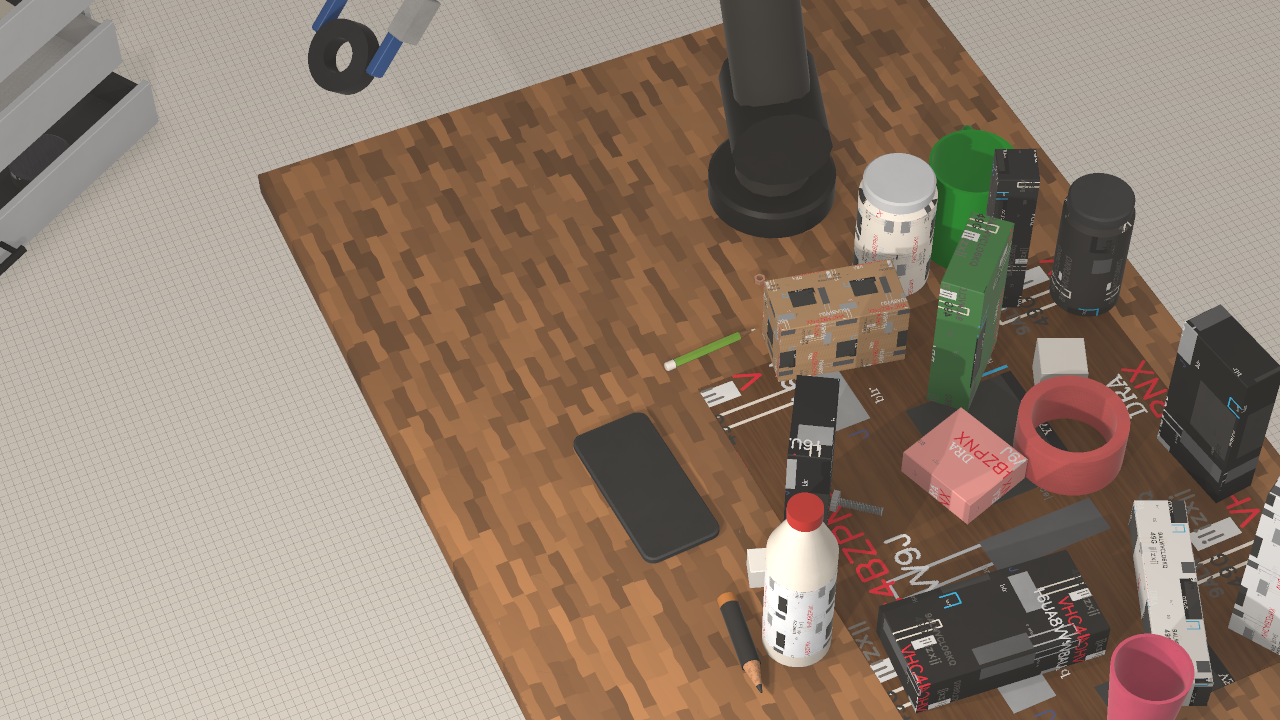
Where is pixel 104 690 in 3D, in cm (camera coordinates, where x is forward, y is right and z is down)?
(296.8, -60.9, 37.6)

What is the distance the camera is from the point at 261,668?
2985 millimetres

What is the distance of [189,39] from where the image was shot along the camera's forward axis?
11.957 ft

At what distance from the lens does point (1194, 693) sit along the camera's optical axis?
2176mm

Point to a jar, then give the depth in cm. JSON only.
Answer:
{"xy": [897, 217], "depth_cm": 239.2}

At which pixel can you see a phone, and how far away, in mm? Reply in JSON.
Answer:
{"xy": [646, 487], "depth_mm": 2333}

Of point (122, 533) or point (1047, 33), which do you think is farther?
point (1047, 33)

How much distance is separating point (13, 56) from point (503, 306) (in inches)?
40.05

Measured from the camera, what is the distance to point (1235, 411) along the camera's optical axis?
2231 mm

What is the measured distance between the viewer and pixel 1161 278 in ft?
10.988

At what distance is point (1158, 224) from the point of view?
3408 mm

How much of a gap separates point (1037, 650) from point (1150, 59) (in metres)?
1.612

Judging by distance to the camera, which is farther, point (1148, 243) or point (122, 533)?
point (1148, 243)

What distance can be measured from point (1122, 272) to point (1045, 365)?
133 millimetres

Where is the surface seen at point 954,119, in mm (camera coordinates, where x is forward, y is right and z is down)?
(2634, 318, -243)

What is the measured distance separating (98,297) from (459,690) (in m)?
0.769

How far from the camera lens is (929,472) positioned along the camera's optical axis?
231.4 centimetres

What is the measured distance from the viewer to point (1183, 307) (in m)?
3.318

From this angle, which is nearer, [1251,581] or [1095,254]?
[1251,581]
